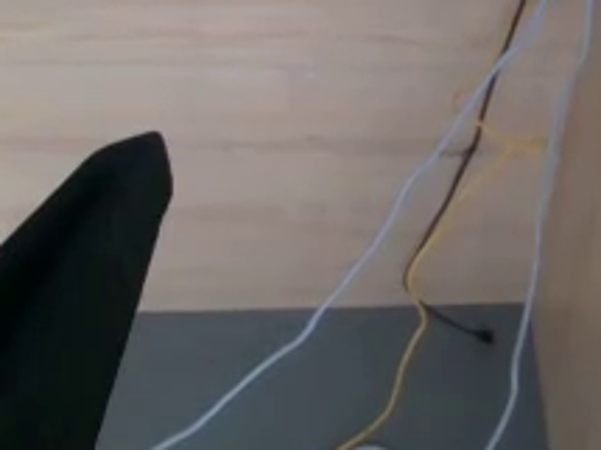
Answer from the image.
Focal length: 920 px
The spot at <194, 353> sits 126.5 cm from the camera.
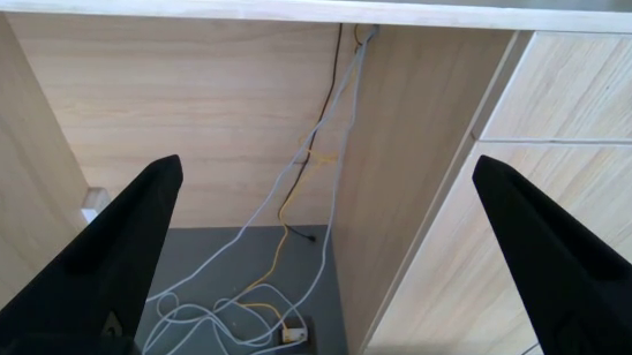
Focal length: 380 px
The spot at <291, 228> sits 126.2 cm from the camera.
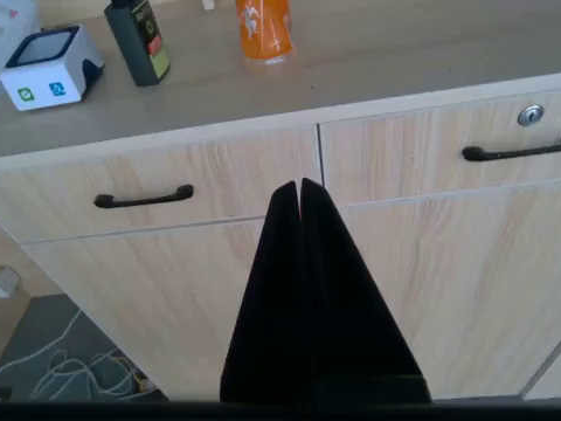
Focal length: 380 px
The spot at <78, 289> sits 63.1 cm from the camera.
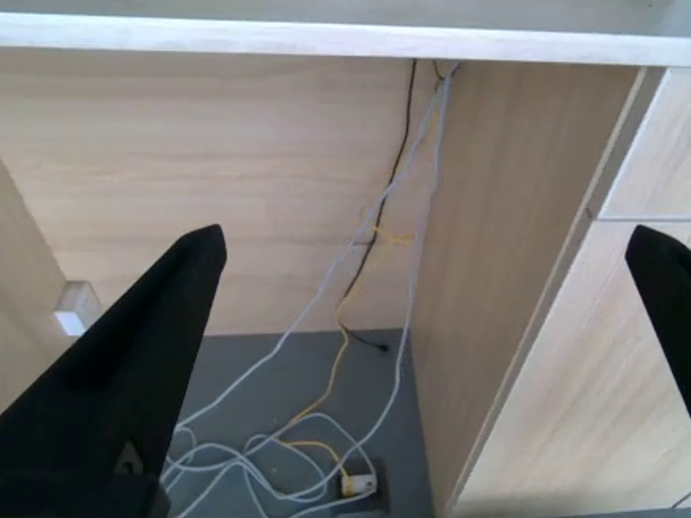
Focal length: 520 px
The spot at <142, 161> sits 93.3 cm from the camera.
